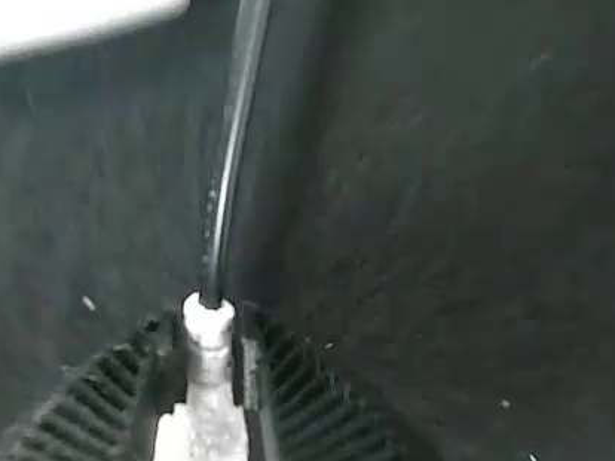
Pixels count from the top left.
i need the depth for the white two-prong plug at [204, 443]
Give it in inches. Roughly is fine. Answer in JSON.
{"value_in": 5}
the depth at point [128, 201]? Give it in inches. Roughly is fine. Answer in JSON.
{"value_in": 5}
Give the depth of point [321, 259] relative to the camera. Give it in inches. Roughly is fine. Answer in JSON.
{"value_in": 5}
